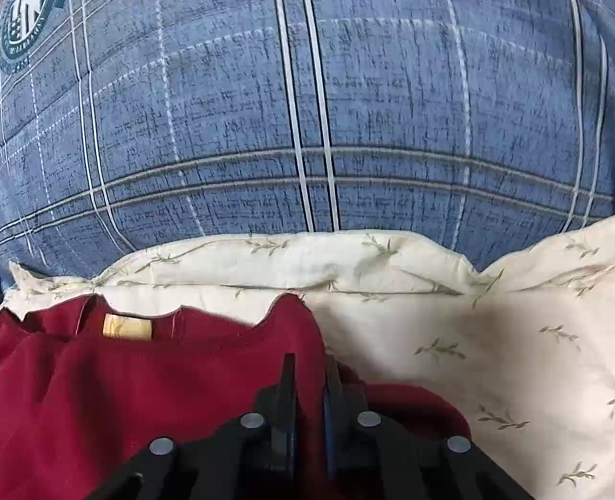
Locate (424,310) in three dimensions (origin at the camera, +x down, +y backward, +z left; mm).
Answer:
(32, -151, -65)

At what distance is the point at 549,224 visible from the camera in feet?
0.41

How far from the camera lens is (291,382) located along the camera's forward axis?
9.0 centimetres

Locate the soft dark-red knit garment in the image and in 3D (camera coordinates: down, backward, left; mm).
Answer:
[117, 404], at (74, -111, 97)

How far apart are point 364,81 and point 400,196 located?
6.1 centimetres

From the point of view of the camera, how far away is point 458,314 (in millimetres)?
143

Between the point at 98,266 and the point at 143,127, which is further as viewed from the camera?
the point at 98,266

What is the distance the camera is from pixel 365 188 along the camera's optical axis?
0.15 m

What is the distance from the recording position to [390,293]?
0.16 metres

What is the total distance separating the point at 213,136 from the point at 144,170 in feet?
0.18

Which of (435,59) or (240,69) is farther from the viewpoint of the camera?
(240,69)

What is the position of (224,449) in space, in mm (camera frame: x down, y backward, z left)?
(49, -59, 21)

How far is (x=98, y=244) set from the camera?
19.9cm

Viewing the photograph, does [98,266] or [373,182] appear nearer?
[373,182]

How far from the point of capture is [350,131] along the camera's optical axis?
0.439 feet

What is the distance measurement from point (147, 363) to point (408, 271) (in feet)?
0.49

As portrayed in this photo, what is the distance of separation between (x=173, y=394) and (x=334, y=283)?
105mm

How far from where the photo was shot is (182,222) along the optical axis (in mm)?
176
